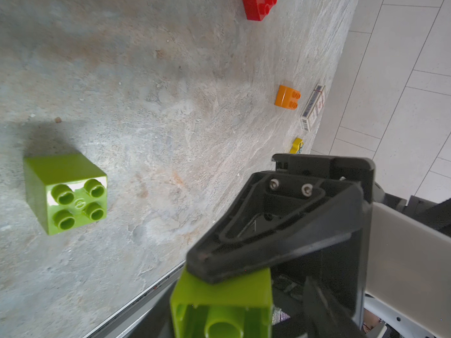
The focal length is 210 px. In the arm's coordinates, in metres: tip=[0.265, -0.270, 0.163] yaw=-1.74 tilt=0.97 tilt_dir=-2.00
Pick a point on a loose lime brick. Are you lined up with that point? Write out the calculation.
Loose lime brick: at (66, 193)
Going straight down, the gripper lands at: (91, 164)
Error right in the picture ≈ -0.024 m
Error up in the picture ≈ 0.012 m (as if seen from straight overhead; perspective puts the point's pixel below the landing spot)
Picture right, in the arm's axes = (cos(yaw), sin(yaw)) = (cos(-1.74), sin(-1.74)) = (-0.168, -0.986)
Picture up, in the arm's axes = (-sin(yaw), cos(yaw)) = (0.986, -0.168)
Move = error right × picture right + error up × picture up = -0.024 × (-0.168, -0.986) + 0.012 × (0.986, -0.168) = (0.016, 0.022) m
Goal = tip + move = (0.265, -0.270) + (0.016, 0.022) = (0.281, -0.248) m
Distance to move = √(0.016² + 0.022²) = 0.027 m
Lined up (within 0.02 m)? 0.027 ≥ 0.02, so no
